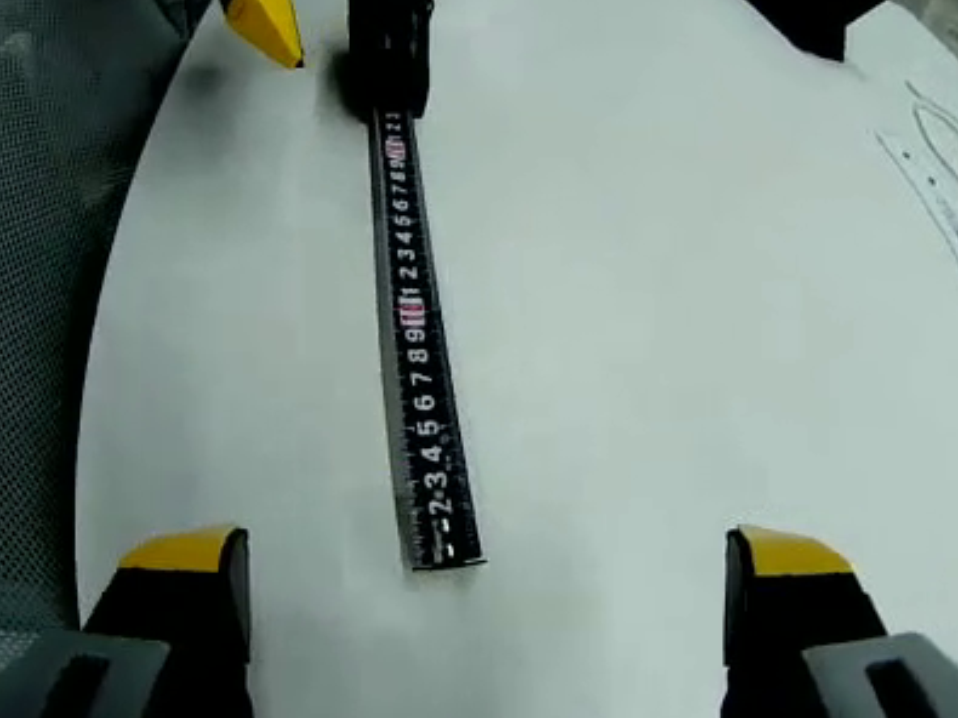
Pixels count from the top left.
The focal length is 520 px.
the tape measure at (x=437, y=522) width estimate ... 0.026 m
